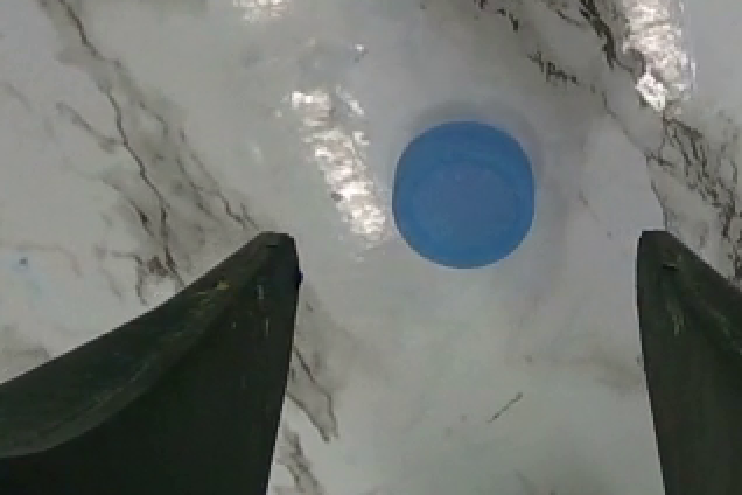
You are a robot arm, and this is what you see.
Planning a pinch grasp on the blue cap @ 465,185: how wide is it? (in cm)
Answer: 3.2 cm
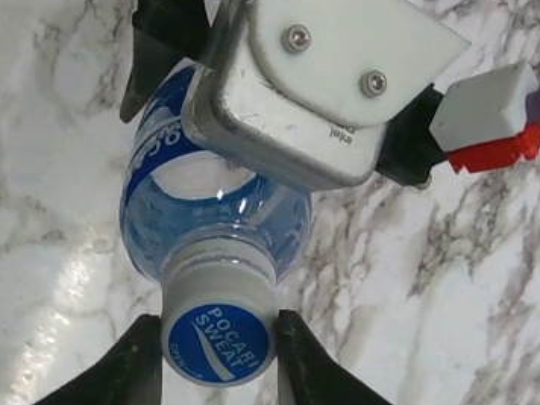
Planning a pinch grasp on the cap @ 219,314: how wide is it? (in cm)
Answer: 2.6 cm
